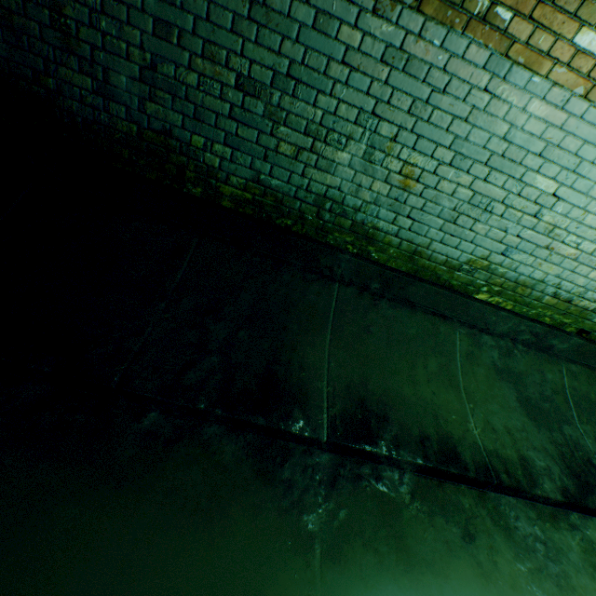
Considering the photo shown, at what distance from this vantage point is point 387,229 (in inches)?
101

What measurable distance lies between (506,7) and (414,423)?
265 centimetres

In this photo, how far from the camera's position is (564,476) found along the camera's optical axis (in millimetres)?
2275

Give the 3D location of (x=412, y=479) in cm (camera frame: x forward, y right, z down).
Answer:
(196, 75, 119)

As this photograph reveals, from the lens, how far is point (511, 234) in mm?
2525

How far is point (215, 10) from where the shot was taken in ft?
5.95

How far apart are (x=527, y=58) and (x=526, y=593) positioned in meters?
3.15

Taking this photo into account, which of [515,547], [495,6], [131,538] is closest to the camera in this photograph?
[131,538]

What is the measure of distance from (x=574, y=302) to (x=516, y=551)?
89.7 inches

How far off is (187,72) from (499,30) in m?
1.96

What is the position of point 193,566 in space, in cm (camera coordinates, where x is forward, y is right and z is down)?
(128, -45, 115)

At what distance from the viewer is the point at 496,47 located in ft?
6.02

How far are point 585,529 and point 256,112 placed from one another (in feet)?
12.4

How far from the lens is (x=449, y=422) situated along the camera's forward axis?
2.28m

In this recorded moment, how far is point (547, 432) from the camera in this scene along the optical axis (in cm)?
255

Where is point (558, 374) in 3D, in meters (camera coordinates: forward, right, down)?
(2.97, 2.59, 0.77)

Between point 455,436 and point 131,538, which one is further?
point 455,436

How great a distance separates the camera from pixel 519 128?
208 cm

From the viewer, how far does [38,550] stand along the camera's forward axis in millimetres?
1160

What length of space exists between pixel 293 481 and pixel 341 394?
650 millimetres

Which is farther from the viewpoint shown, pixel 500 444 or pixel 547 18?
pixel 500 444

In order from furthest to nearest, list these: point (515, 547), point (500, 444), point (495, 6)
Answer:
1. point (500, 444)
2. point (515, 547)
3. point (495, 6)

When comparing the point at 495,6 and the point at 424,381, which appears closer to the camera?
the point at 495,6
